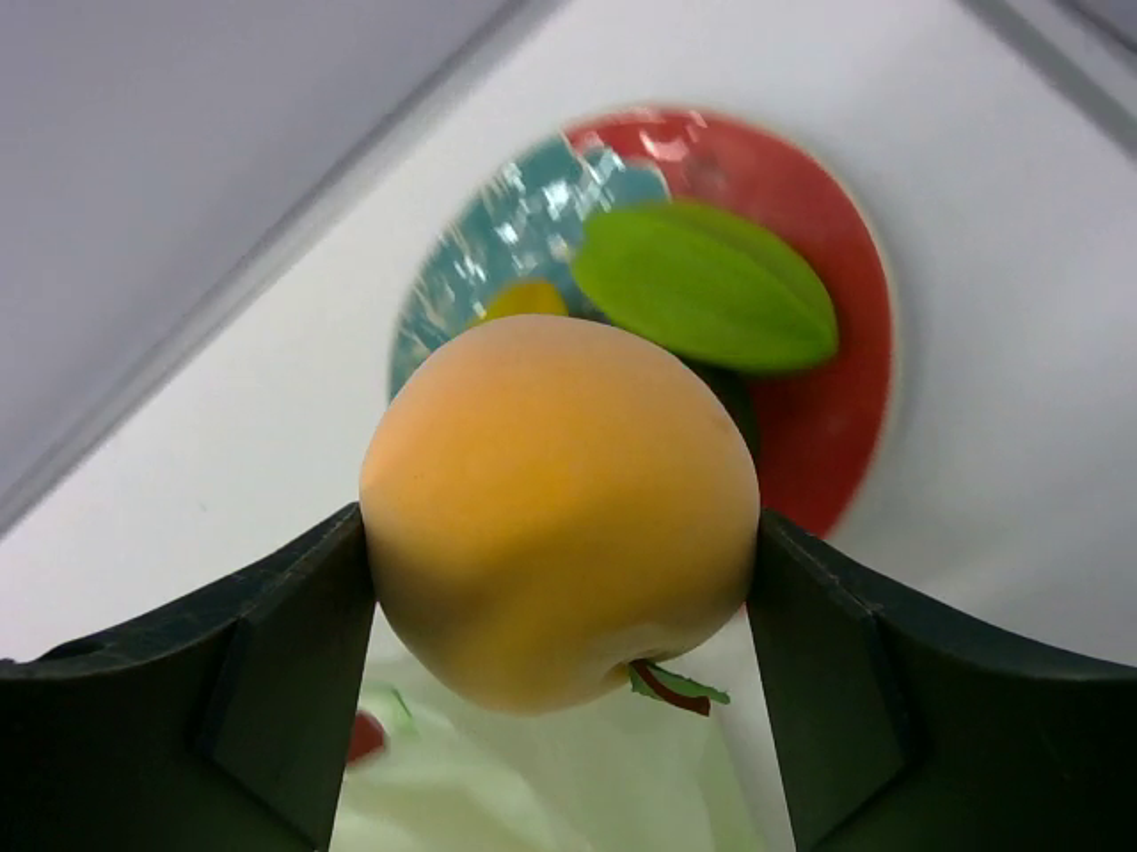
the orange fake fruit at pixel (555, 480) est. width = 72 millimeters.
the orange fake fruit at pixel (555, 480) / the red-and-teal plate at pixel (850, 400) distance = 157 millimeters.
which nearer the orange fake fruit at pixel (555, 480) or the red-and-teal plate at pixel (850, 400) = The orange fake fruit.
the lime-green fruit at pixel (706, 288) camera distance = 225 millimeters.
